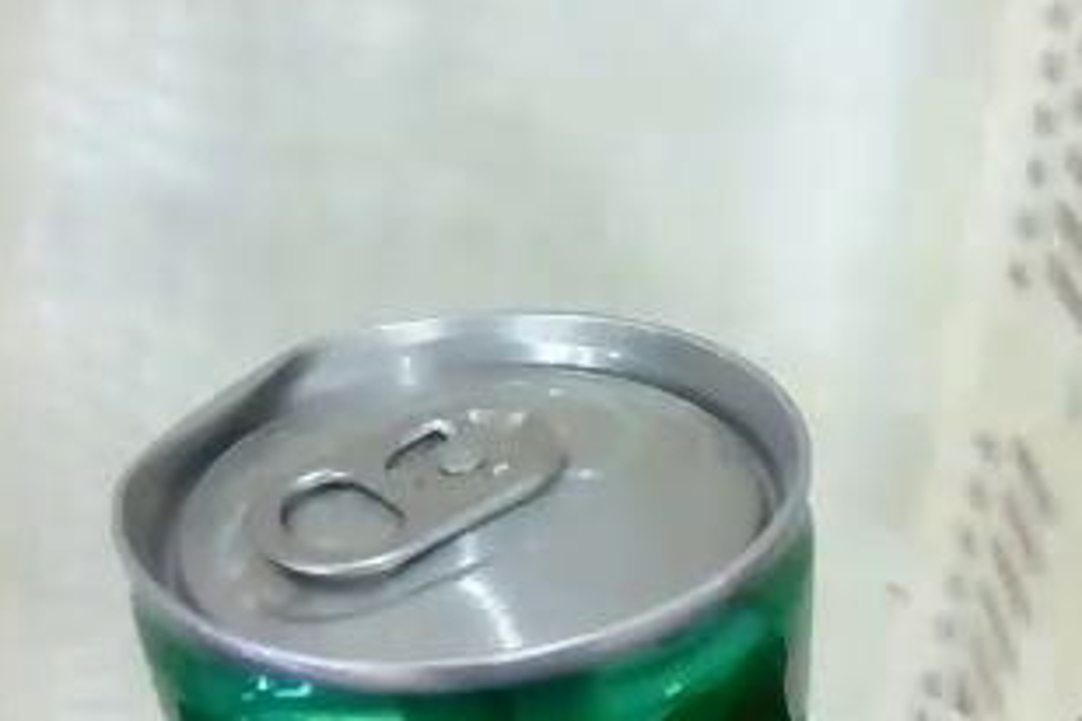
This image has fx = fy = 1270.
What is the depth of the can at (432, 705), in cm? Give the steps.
Physical span ≈ 5.3 cm
Edges: (166, 705), (800, 705)
Span in the image = 800 − 166 = 634 px
Depth = focal length × physical span ÷ span in the image = 1270 × 5.3 ÷ 634 = 10.6 cm
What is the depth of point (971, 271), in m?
0.278
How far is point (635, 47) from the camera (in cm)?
27.5
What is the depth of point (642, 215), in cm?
28.5
